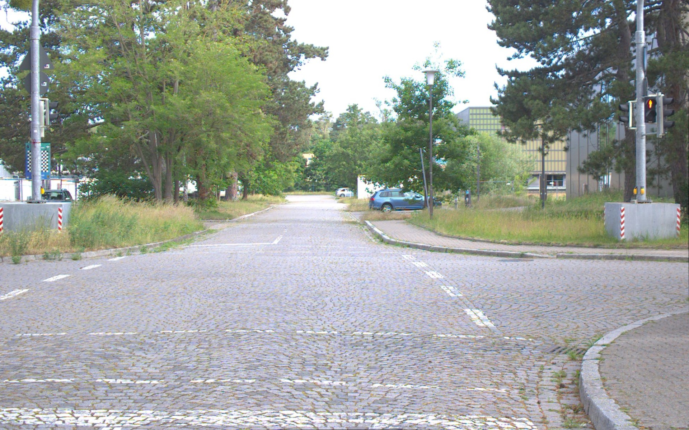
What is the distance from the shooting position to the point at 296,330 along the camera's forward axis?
41.5 ft

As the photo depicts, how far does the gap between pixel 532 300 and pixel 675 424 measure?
8.47 m

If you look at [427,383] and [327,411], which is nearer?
[327,411]

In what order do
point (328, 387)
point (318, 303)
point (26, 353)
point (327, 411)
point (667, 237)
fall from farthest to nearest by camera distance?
1. point (667, 237)
2. point (318, 303)
3. point (26, 353)
4. point (328, 387)
5. point (327, 411)

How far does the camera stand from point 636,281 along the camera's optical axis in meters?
19.0

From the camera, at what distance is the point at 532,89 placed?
143 ft

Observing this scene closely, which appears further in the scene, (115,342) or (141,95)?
(141,95)

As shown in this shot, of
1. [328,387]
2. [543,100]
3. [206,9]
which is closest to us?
[328,387]

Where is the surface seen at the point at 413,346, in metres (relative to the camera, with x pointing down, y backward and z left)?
(1.29, -11.78, -0.68)

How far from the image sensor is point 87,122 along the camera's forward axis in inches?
2528

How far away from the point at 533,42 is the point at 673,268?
2374cm

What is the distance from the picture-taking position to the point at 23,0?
31070mm

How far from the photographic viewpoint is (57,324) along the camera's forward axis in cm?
1349

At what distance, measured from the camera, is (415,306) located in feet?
49.8

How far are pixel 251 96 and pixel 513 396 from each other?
4817 cm

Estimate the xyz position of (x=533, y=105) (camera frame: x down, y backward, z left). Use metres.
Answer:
(-3.78, -44.32, -6.90)

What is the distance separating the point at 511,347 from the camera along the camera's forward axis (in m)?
12.0

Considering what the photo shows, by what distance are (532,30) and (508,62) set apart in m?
3.06

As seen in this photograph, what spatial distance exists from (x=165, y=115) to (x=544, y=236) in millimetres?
29505

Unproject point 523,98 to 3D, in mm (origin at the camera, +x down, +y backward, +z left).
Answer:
(-4040, -44262, -6521)

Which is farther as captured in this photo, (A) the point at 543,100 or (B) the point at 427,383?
(A) the point at 543,100

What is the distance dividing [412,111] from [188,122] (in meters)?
10.4

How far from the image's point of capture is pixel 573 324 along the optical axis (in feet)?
45.6
